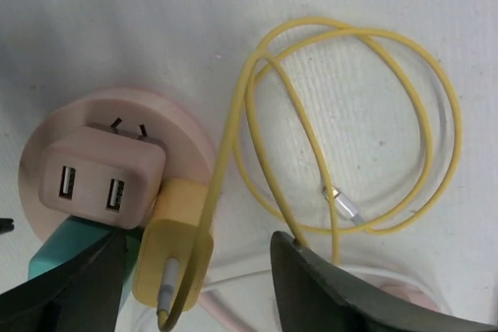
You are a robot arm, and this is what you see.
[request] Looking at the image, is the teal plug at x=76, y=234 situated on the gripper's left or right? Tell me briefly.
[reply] The teal plug at x=76, y=234 is positioned to the gripper's left.
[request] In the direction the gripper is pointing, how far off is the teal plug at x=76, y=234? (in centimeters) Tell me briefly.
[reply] To be level with the teal plug at x=76, y=234, the gripper must still advance 0.7 cm.
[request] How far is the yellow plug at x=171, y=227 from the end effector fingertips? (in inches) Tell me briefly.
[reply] The distance from the fingertips to the yellow plug at x=171, y=227 is 0.5 in.
